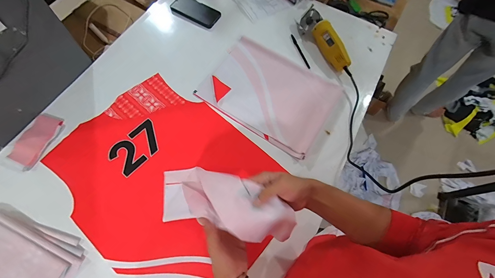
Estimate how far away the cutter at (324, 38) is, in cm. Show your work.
Edge pixels: (302, 15), (350, 65)
True size across the view: about 22.6 cm
Size in pixels = sqrt((350 - 302)^2 + (65 - 15)^2) = 69 px
Focal length: about 240 px
Distance = focal length * true size / size in pixels = 240 * 22.6 / 69 = 78.6 cm
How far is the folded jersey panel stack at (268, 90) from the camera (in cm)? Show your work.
Edge pixels: (221, 63), (325, 126)
True size across the view: about 36.5 cm
Size in pixels = sqrt((325 - 221)^2 + (126 - 63)^2) = 122 px
Distance = focal length * true size / size in pixels = 240 * 36.5 / 122 = 71.8 cm
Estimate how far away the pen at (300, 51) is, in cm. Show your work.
Edge pixels: (291, 34), (309, 69)
True size across the view: about 13.3 cm
Size in pixels = sqrt((309 - 291)^2 + (69 - 34)^2) = 39 px
Distance = focal length * true size / size in pixels = 240 * 13.3 / 39 = 81.8 cm
